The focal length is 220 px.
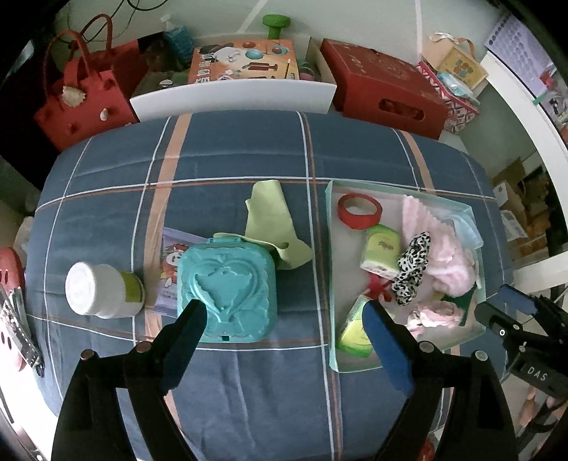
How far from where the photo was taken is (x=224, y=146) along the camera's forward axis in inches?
11.61

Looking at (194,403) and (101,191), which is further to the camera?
(101,191)

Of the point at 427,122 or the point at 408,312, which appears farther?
the point at 427,122

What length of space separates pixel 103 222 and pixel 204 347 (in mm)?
228

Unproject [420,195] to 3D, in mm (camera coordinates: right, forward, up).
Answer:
(209, 279, 73)

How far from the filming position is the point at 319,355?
0.753 ft

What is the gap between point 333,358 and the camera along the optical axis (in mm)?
207

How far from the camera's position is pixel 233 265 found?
0.544 feet

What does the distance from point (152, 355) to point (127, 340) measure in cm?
22.1

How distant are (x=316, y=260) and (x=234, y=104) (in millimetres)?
321

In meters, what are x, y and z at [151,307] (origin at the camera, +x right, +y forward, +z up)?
(-0.162, 0.224, -0.079)

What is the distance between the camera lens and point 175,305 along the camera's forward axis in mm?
215

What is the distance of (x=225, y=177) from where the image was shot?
0.279m

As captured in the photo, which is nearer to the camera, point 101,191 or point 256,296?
point 256,296

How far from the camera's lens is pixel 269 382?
0.214 m

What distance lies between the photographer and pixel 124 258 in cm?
23.2

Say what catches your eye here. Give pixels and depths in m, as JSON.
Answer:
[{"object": "white-capped jar", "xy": [103, 291], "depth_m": 0.146}, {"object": "teal heart-embossed box", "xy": [227, 289], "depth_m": 0.160}, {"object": "light green cloth", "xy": [273, 227], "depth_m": 0.263}]

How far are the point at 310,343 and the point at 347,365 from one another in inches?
2.11
